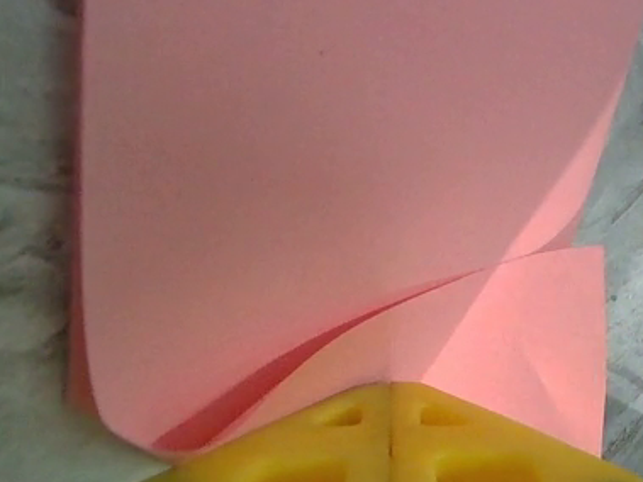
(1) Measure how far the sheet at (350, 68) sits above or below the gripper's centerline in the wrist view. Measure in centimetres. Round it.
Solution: The sheet at (350, 68) is 5 centimeters up.
